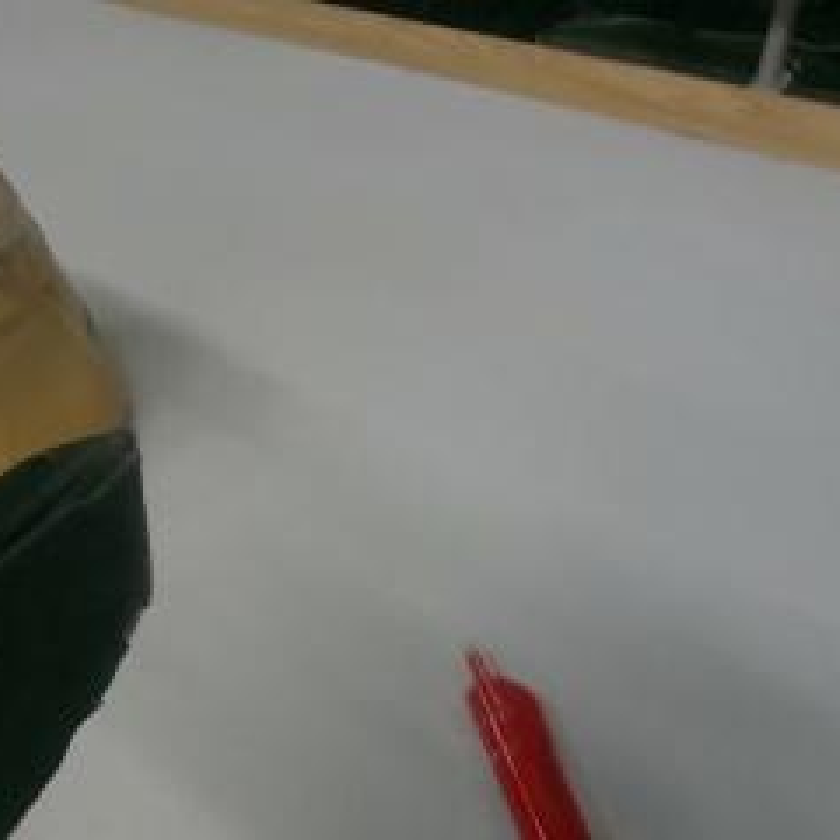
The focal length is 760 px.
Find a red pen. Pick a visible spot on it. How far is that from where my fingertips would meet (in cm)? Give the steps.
Where the fingertips would meet: at (496, 478), depth ≈ 11.2 cm
Red pen: at (502, 701), depth ≈ 18.5 cm
Forward = object depth − fingertip depth = 18.5 − 11.2 = 7.3 cm
Right of the fingertips ≈ 0.8 cm
Down from the fingertips ≈ 6.0 cm
Total distance = √(forward² + right² + down²) = √(7.3² + 0.8² + 6.0²) = 9.5 cm
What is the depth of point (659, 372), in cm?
26.5
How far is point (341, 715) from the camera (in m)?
0.194
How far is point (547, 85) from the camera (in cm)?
44.5
